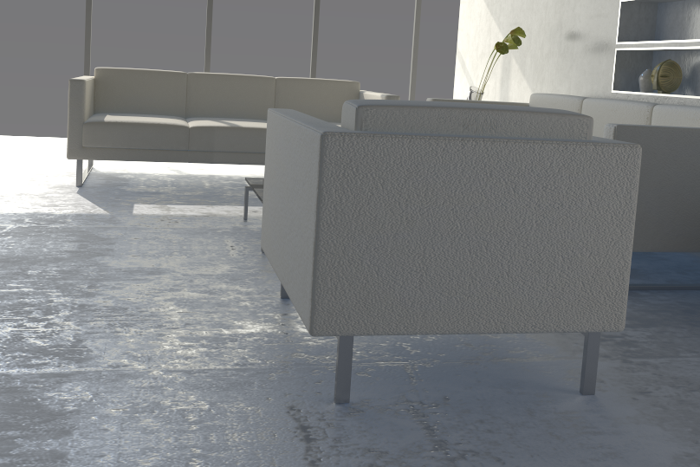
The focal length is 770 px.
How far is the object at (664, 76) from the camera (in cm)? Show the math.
Endpoints: (667, 59), (667, 93)
True span ≈ 16.9 cm
Span in pixels = 93 − 59 = 34 px
Distance from the camera = focal length × true span / span in pixels = 770 × 16.9 / 34 = 382.7 cm
